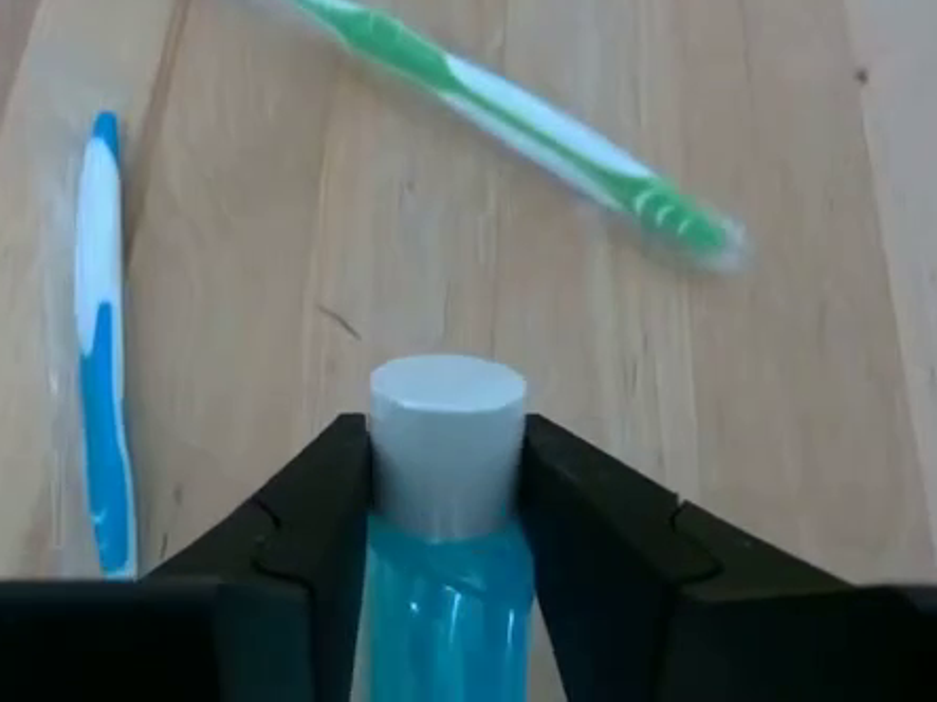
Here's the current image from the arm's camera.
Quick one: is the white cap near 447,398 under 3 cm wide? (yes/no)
Yes.
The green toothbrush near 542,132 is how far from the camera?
Approximately 17.1 cm.
